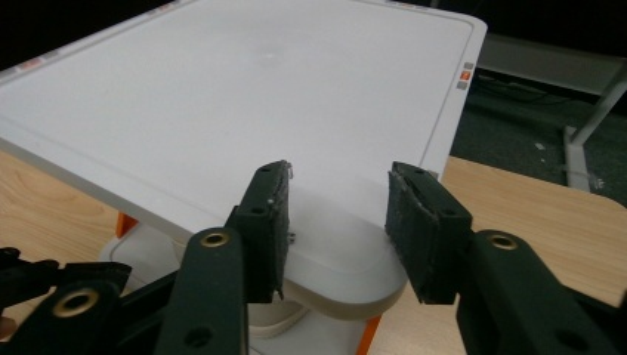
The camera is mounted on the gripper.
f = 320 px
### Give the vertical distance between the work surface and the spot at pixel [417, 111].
Roughly 0.168 m.

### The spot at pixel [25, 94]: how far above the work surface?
Roughly 0.168 m.

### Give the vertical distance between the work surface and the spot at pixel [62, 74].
Roughly 0.168 m.

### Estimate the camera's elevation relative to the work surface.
Roughly 0.262 m.

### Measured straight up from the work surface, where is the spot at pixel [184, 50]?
Roughly 0.168 m.

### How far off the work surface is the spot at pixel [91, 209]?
Roughly 0.000 m.

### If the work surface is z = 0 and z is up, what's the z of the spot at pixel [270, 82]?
Roughly 0.168 m.

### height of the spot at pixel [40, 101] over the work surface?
Roughly 0.169 m.

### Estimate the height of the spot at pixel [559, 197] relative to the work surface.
Roughly 0.000 m.

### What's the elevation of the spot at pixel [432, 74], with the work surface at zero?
Roughly 0.168 m.

